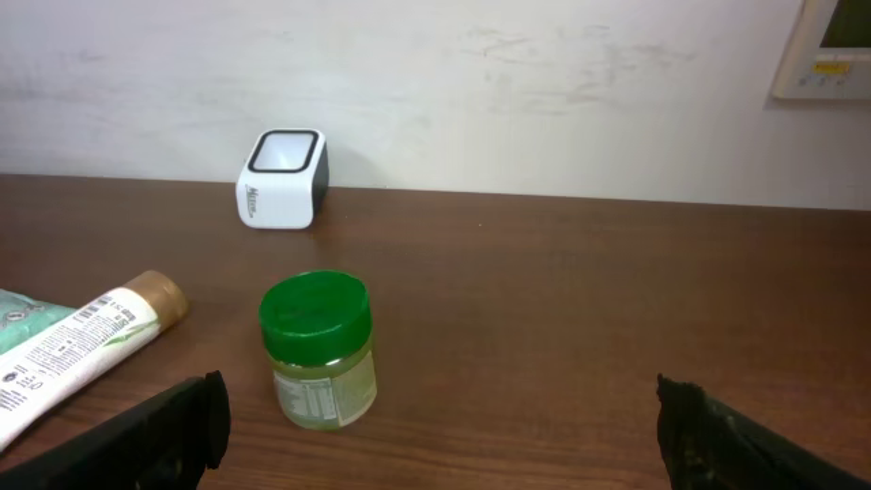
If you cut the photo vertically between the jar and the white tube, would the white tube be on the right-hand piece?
no
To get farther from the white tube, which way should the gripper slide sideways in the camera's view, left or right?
right
